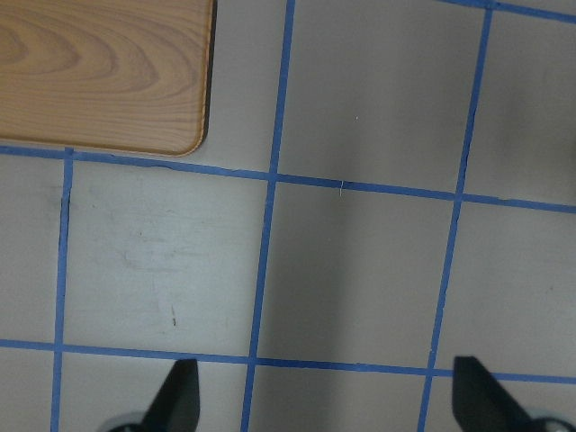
[INFO] the surface at <15, 81> to the tray at <99, 72> straight line: 0.094 m
[INFO] depth of the tray at <99, 72>: 0.481 m
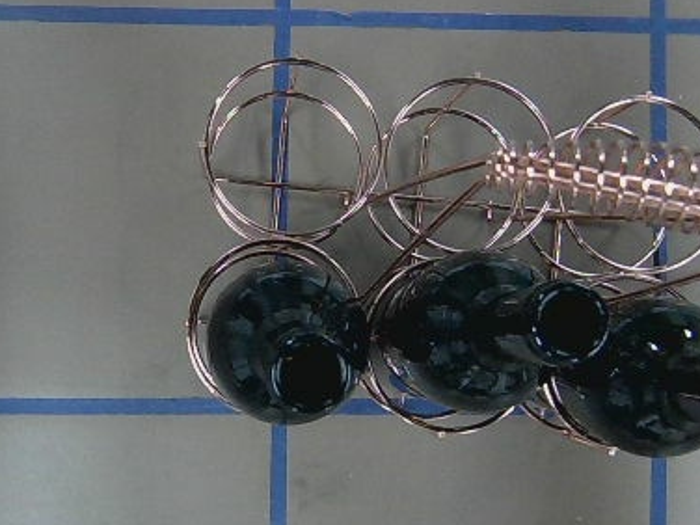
[INFO] the coil-wrapped basket handle at <654, 192> to the surface at <213, 6> straight line: 0.378 m
[INFO] depth of the coil-wrapped basket handle at <654, 192>: 0.218 m
